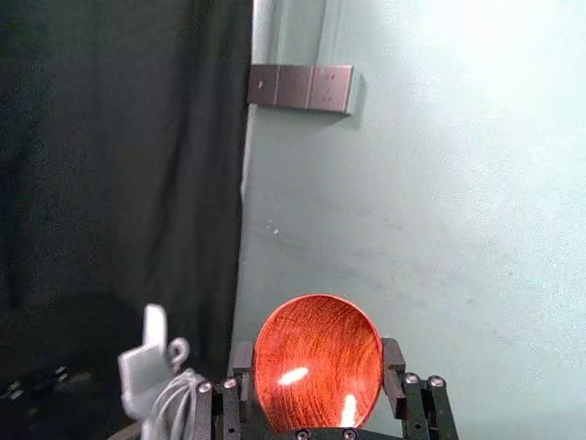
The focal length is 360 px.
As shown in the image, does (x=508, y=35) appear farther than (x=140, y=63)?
No

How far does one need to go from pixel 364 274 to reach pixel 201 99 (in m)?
0.543

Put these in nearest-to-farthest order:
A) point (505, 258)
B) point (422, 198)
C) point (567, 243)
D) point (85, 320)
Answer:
point (567, 243)
point (505, 258)
point (422, 198)
point (85, 320)

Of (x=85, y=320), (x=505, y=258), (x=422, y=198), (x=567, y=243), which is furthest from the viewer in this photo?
(x=85, y=320)

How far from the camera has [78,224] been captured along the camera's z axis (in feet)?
2.461

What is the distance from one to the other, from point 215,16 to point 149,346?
756 mm

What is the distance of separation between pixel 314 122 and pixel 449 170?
307 mm

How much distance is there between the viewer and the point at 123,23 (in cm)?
69.4

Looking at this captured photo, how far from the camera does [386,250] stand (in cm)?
73.4

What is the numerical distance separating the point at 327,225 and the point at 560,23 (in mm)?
521

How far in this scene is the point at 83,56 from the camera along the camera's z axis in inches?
26.30

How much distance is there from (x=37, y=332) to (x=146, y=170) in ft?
1.250

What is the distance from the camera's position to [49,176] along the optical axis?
0.689 metres

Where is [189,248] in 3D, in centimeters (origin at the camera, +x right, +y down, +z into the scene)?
(-26.4, 7.2, 93.0)

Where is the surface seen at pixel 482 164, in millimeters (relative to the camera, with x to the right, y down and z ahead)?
(327, -96, 615)

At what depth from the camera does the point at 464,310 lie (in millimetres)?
659

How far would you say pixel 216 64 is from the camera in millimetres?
825

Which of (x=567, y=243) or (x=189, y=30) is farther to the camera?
(x=189, y=30)

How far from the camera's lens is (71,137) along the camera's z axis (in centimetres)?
69.4

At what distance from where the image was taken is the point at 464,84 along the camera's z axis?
61.6cm

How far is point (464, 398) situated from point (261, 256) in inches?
21.35

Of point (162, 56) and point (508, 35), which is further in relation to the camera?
point (162, 56)

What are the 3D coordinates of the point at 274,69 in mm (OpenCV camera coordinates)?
(-40, -336, 797)
